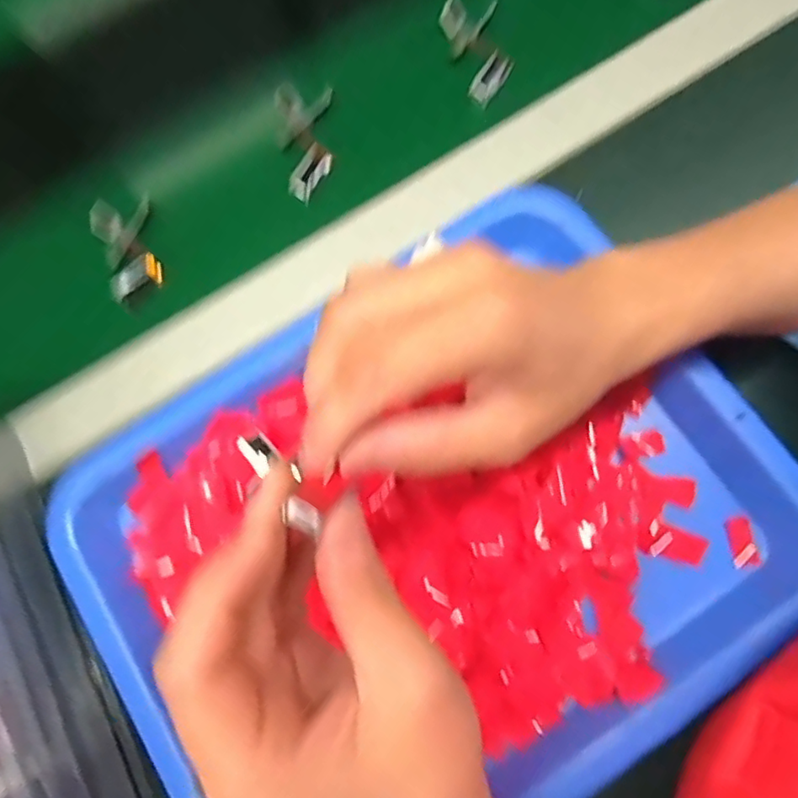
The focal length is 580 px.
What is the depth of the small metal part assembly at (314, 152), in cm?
38.0
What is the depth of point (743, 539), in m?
0.297
